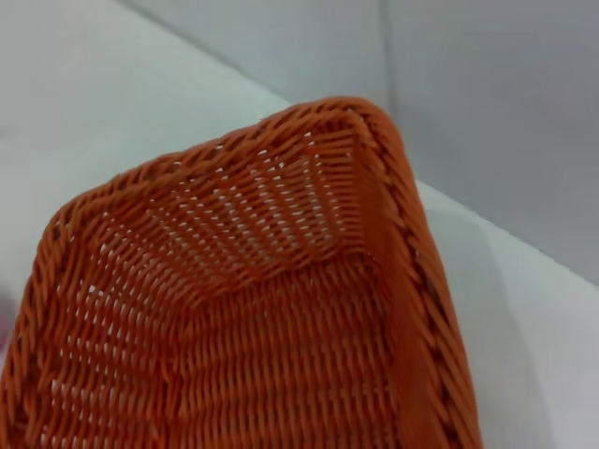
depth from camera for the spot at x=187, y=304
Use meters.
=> 0.402 m
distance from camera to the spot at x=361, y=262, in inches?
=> 15.1 in
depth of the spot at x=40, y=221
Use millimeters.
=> 462 mm
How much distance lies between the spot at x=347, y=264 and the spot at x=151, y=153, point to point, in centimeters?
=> 20.3 cm
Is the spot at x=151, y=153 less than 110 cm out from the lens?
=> yes
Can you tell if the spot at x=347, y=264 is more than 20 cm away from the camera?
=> yes
